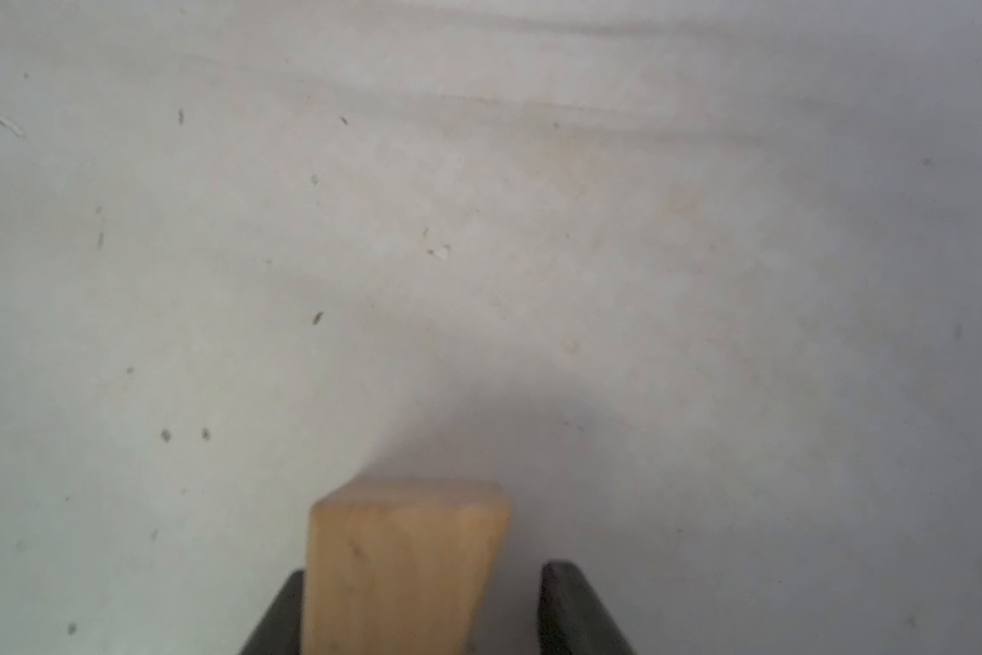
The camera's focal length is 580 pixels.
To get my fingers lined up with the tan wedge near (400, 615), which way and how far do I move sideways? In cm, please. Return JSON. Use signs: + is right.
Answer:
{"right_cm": -0.4}
